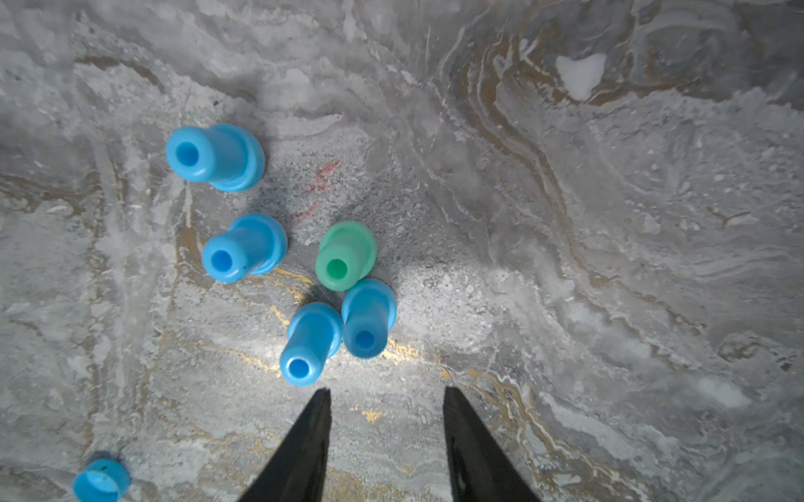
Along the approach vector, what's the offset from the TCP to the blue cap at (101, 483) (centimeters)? 2.4cm.
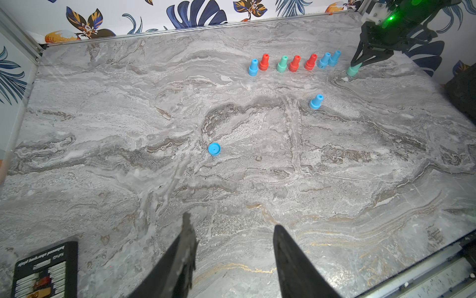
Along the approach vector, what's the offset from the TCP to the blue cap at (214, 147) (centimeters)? 24.9cm.
